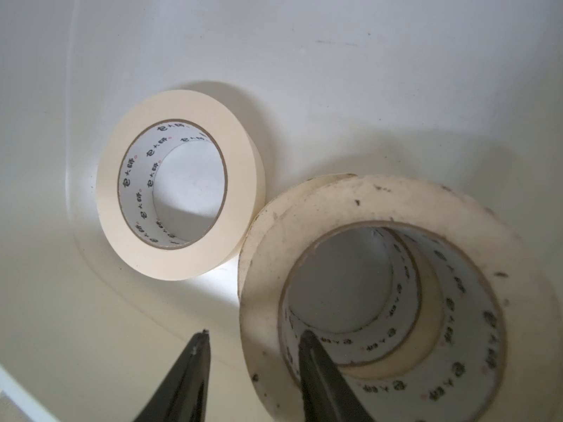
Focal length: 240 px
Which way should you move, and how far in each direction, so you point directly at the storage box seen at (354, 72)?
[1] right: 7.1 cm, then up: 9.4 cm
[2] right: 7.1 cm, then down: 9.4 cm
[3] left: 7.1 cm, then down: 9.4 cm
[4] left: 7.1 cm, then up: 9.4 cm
1
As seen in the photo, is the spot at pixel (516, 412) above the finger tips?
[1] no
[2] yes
1
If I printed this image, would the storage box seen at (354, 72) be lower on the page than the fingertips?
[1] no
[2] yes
1
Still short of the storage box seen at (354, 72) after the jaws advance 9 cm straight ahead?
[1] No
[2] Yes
2
